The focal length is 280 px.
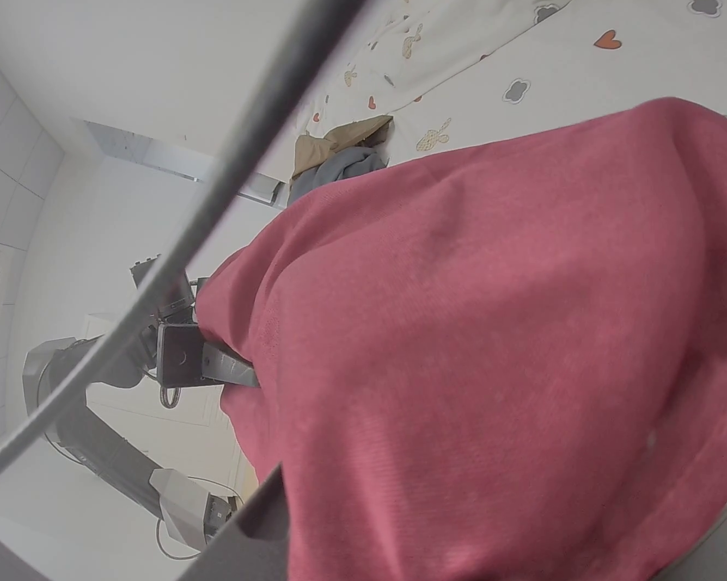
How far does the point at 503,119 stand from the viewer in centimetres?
33.5

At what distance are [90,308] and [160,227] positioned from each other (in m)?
1.073

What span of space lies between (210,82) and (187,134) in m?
0.744

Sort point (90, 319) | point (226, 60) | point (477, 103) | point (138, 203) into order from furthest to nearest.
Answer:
point (138, 203) > point (90, 319) > point (226, 60) > point (477, 103)

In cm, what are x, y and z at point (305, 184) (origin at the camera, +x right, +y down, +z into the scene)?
(-14.2, -26.3, 66.4)

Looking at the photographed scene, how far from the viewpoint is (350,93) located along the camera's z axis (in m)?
0.853

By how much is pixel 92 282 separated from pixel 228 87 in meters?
2.180

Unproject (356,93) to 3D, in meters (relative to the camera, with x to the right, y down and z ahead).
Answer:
(-0.014, -0.655, 0.824)

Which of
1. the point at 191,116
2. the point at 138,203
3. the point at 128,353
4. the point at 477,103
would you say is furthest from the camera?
the point at 138,203

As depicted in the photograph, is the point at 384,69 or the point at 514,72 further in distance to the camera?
the point at 384,69

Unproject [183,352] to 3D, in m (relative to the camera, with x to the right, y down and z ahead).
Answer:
(-0.143, 0.049, 0.196)

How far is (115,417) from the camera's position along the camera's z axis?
1.872m

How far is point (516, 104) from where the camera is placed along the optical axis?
1.041 feet

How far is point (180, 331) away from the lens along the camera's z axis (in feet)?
0.635

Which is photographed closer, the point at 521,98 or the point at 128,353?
the point at 128,353

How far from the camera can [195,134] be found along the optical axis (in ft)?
5.503

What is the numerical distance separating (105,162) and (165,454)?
125.29 inches

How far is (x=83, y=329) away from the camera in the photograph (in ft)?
5.709

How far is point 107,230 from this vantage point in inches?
82.88

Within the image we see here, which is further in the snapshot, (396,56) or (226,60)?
(226,60)

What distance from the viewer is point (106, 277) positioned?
2014 mm

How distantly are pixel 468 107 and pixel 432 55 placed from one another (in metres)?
0.181

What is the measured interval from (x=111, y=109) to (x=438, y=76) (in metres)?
2.332
